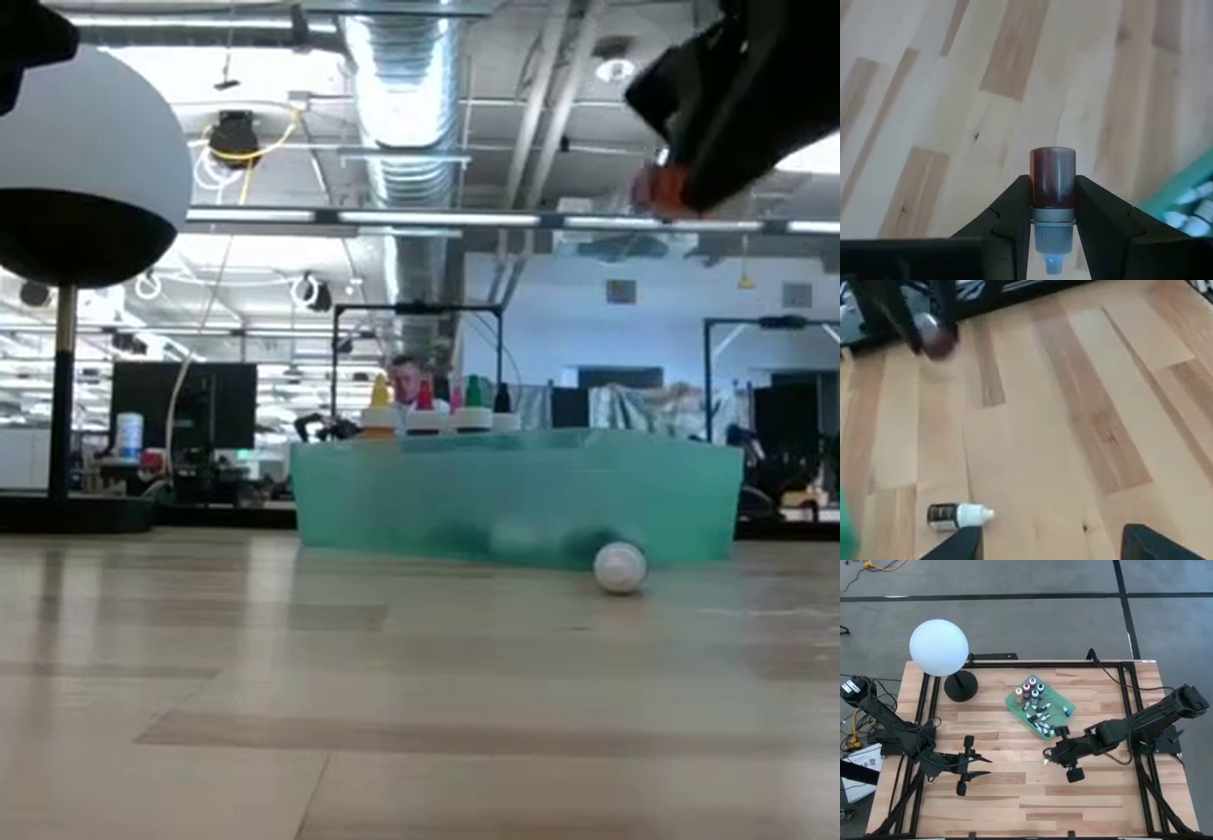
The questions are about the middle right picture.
**Question:** Is the white cap at <960, 514> farther from the camera than the spot at <944, 312>, or is it the other way around?
**Answer:** The white cap at <960, 514>

**Question:** How much farther from the camera is the spot at <959, 432> than the spot at <1008, 535>?
**Answer:** ~11.3 cm

**Question:** What's the range from the camera to the spot at <1183, 502>?
**Answer:** ~34.4 cm

**Question:** For this image, is the spot at <1065, 307> less than 30 cm away from the camera? Return a boolean.
**Answer:** False

